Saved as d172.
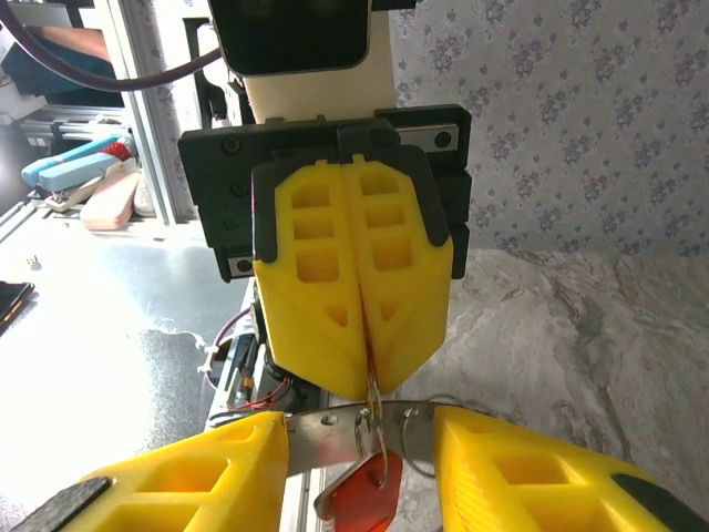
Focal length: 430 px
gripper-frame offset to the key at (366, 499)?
Right: 0.2 centimetres, down: 2.8 centimetres, forward: 0.4 centimetres
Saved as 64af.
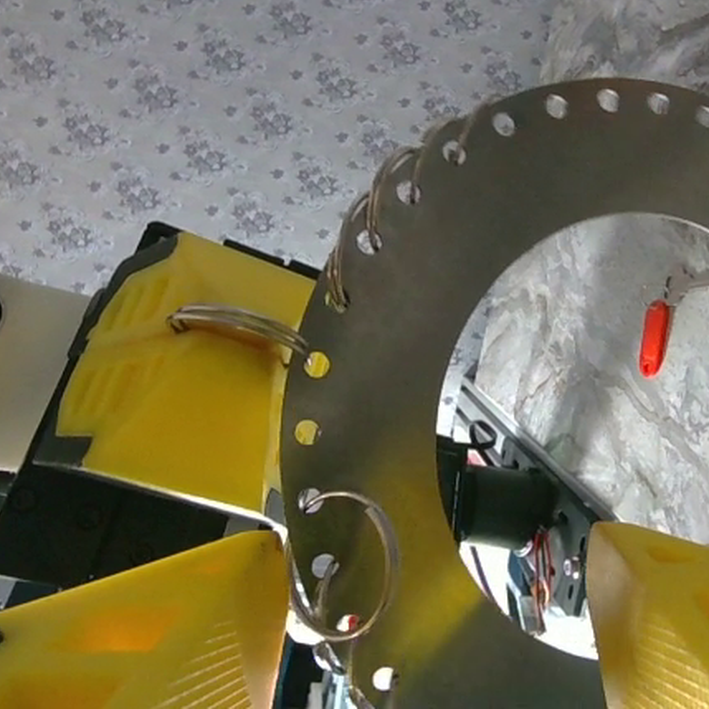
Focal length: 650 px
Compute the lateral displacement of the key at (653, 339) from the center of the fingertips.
Right: 14.0 centimetres
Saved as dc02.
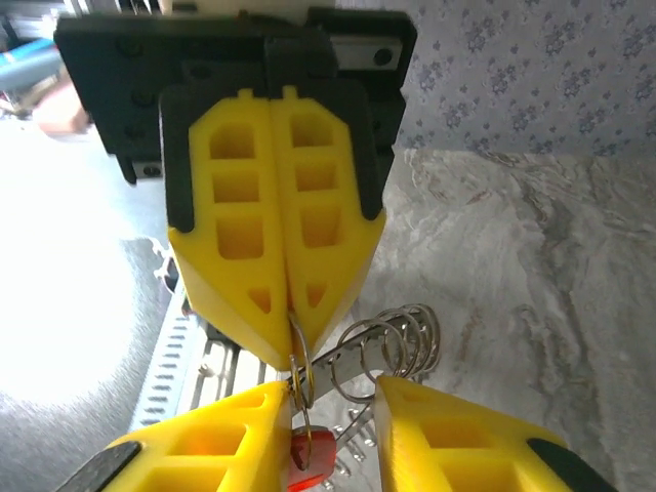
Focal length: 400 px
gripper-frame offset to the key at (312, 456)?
Left: 0.5 centimetres, down: 1.1 centimetres, back: 0.7 centimetres
